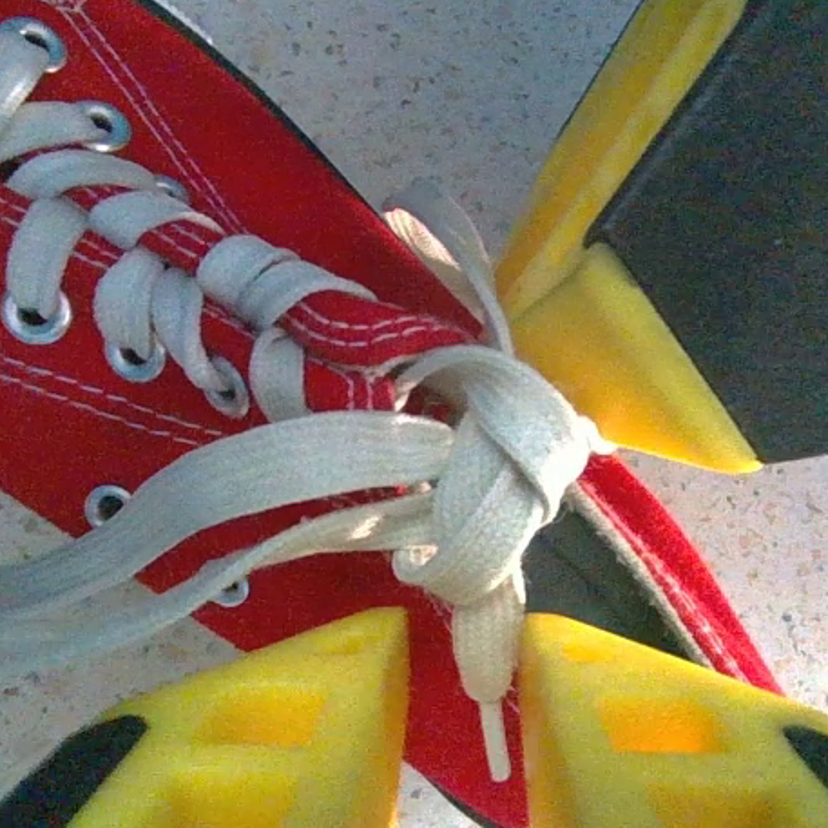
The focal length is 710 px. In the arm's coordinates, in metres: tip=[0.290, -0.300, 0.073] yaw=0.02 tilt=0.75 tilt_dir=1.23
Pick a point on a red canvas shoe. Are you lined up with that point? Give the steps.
Red canvas shoe: pixel (149, 316)
Going straight down, the gripper lands at: (462, 651)
Error right in the picture ≈ -0.043 m
Error up in the picture ≈ 0.045 m
Picture right, in the arm's axes = (cos(yaw), sin(yaw)) = (cos(0.02), sin(0.02)) = (1.000, 0.020)
Picture up, in the arm's axes = (-sin(yaw), cos(yaw)) = (-0.020, 1.000)
Move = error right × picture right + error up × picture up = -0.043 × (1.000, 0.020) + 0.045 × (-0.020, 1.000) = (-0.044, 0.044) m
New position = tip + move = (0.290, -0.300) + (-0.044, 0.044) = (0.246, -0.256) m
Distance to move = √((-0.044)² + 0.044²) = 0.062 m
Lined up (within 0.02 m)? 0.062 ≥ 0.02, so no
